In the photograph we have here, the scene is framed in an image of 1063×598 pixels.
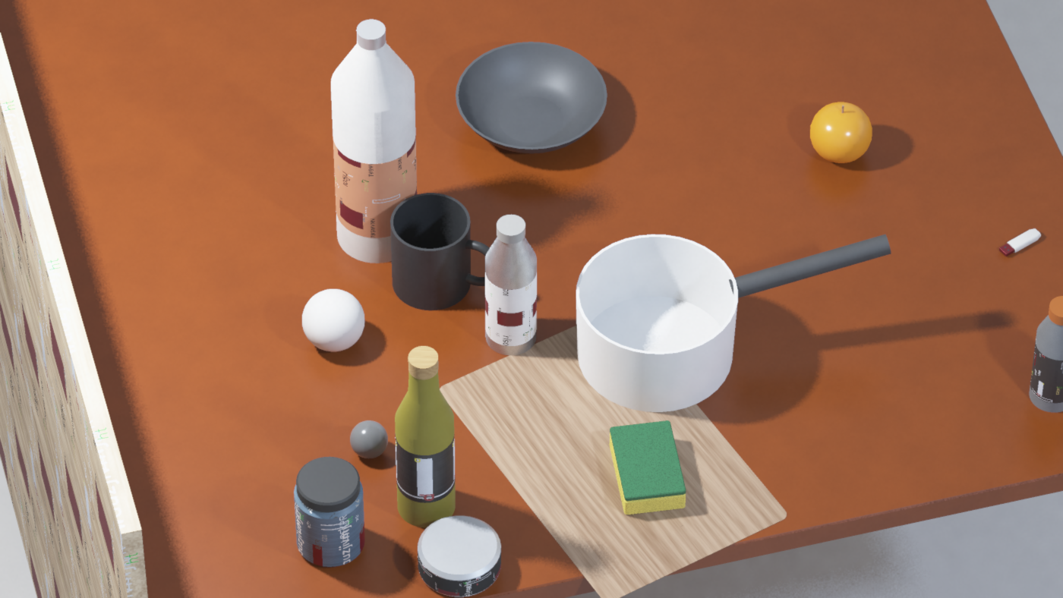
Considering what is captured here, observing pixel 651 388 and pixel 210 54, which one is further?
pixel 210 54

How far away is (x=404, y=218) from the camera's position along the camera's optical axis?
4996mm

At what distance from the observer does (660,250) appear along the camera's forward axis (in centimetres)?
495.9

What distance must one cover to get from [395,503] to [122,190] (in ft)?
1.784

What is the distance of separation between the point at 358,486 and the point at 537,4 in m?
0.830

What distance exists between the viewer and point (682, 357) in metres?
4.843

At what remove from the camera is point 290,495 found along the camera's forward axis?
4827mm

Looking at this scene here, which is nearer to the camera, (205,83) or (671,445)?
(671,445)

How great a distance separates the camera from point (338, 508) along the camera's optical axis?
184.77 inches

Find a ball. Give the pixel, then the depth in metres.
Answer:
(369, 439), 4.832 metres

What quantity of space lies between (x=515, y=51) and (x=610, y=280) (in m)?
0.370

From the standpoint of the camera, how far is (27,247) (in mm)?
4911

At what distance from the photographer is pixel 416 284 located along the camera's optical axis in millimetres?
4975

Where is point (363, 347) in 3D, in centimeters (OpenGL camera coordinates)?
(-17.9, -5.2, -496.5)

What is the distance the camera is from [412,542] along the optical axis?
4784mm

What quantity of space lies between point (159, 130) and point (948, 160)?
0.877 m

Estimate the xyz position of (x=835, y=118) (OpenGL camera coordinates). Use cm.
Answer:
(33.4, 19.8, -511.1)

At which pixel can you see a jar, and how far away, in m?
(329,511), 4.695 m
